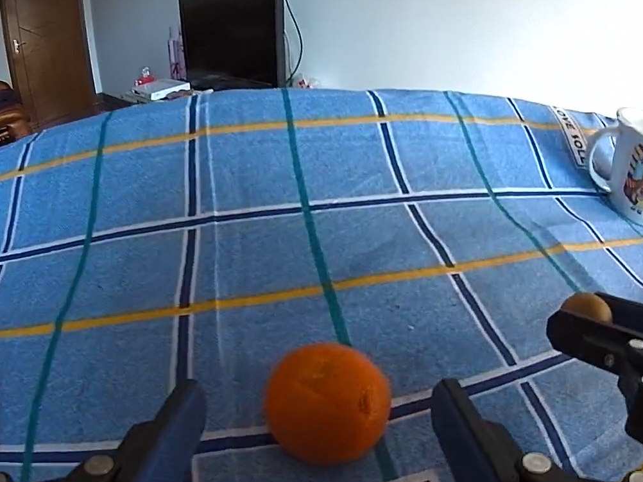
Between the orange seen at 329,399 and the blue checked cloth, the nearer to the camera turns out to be the orange.
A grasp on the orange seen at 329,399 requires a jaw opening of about 4.5 centimetres.
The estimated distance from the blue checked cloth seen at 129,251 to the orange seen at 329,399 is 17.4 centimetres.
